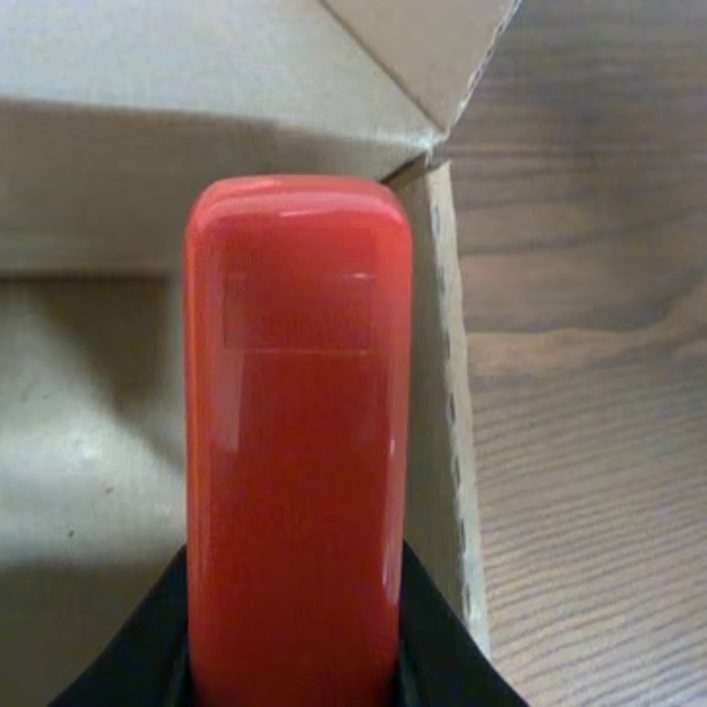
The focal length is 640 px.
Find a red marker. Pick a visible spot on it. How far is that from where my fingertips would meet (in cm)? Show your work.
Where the fingertips would meet: at (278, 580), depth ≈ 9.5 cm
Red marker: at (299, 238), depth ≈ 5.6 cm
Ahead = object depth − fingertip depth = 5.6 − 9.5 = -3.9 cm
Right of the fingertips ≈ 0.2 cm
Down from the fingertips ≈ -4.4 cm
Straight-line distance = √(ahead² + right² + down²) = √((-3.9)² + 0.2² + (-4.4)²) = 5.9 cm
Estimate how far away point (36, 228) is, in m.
0.136
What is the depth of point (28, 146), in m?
0.099
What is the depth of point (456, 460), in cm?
9.8
